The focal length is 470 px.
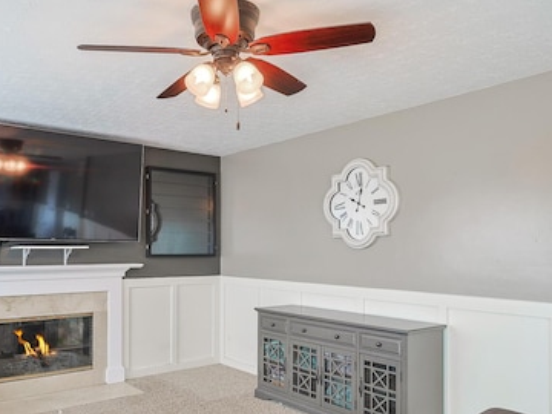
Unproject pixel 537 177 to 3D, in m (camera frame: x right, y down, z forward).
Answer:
(1.58, -0.17, 3.13)

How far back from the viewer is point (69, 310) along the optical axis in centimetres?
425

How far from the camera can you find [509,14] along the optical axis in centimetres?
239

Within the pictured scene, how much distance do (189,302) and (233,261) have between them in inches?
26.8

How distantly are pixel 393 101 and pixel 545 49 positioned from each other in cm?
101

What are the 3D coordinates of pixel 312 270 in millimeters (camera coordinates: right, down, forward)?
(321, 602, 4437)

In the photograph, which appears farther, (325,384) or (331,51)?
(325,384)

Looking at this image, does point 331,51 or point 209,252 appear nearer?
point 331,51

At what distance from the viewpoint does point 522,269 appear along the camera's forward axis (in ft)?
10.4

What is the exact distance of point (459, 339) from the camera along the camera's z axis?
340cm

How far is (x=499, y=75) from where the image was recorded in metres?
3.18

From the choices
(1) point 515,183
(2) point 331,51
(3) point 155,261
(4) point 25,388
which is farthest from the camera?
(3) point 155,261

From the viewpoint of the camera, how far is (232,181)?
17.7 ft

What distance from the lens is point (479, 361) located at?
3286 mm

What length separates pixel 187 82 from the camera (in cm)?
217

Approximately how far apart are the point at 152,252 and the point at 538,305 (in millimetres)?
3451

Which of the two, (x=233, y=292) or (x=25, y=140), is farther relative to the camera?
(x=233, y=292)

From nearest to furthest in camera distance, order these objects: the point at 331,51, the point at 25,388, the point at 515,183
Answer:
the point at 331,51 → the point at 515,183 → the point at 25,388

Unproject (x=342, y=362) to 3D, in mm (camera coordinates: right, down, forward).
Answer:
(487, 1165, 3514)

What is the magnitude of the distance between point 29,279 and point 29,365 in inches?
32.4

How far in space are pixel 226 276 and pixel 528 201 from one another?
3.16 metres

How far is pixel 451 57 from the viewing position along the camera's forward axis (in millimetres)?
2859

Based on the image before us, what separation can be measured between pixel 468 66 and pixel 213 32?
179 centimetres
